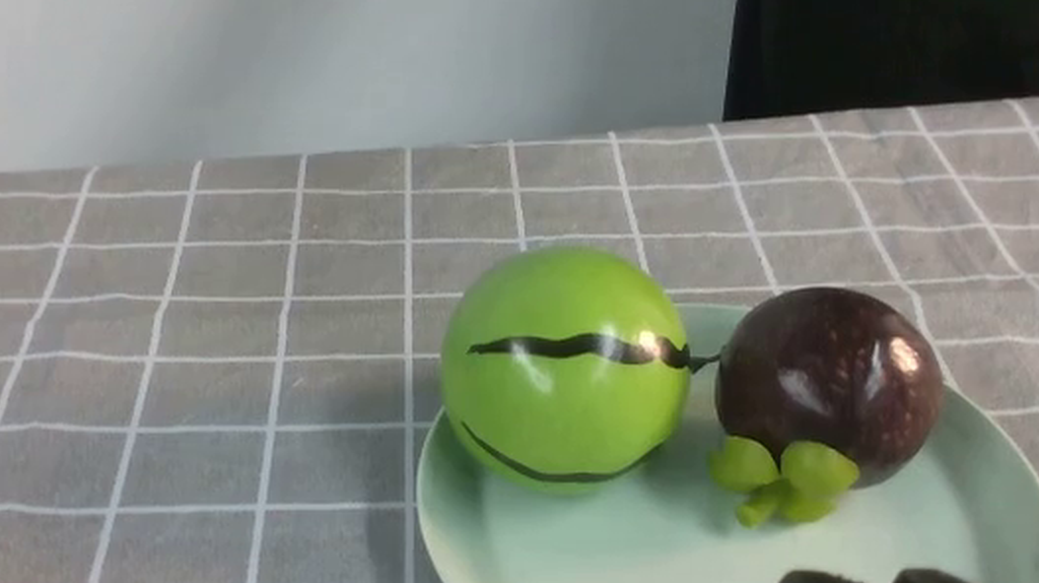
Please check if the purple fruit at pixel (831, 390)'s width goes beyond 1.6 inches.
yes
Any idea how far the purple fruit at pixel (831, 390) is from the green fruit at pixel (560, 394)?
3 inches
